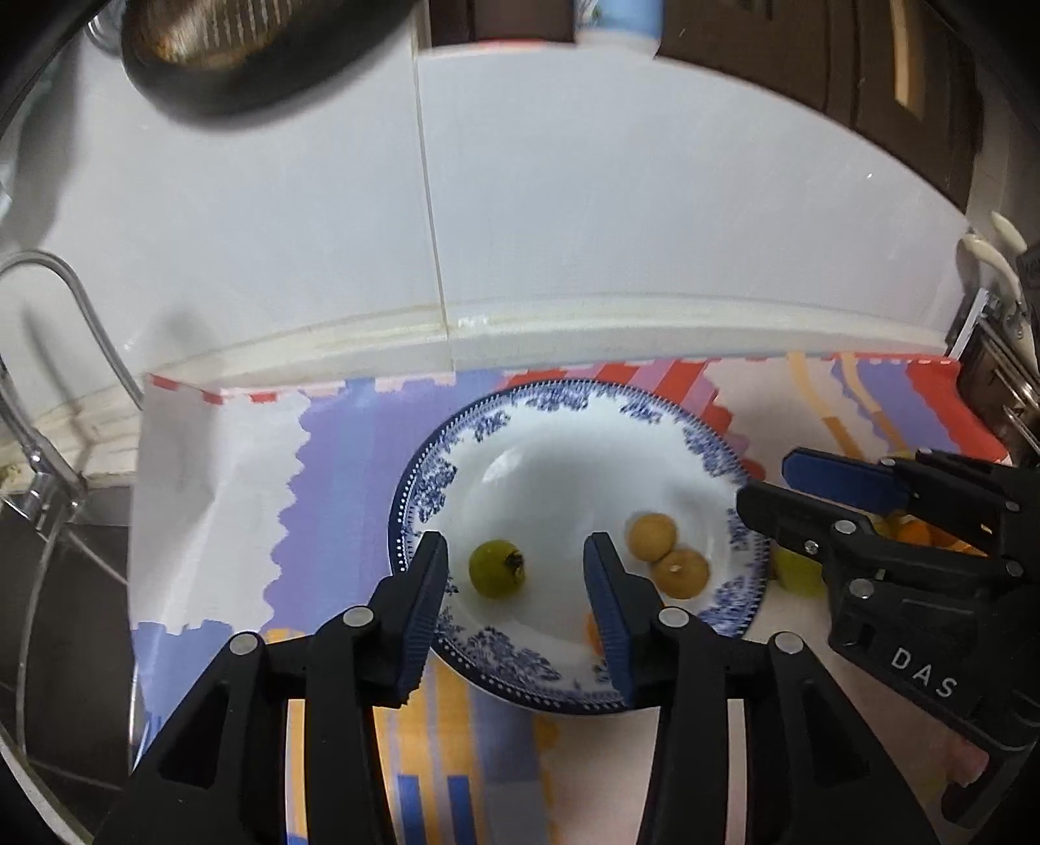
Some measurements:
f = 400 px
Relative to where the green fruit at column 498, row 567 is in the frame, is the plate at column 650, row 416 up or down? up
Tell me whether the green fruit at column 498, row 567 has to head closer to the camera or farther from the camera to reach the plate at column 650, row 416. farther
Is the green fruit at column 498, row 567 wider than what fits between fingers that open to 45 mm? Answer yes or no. no
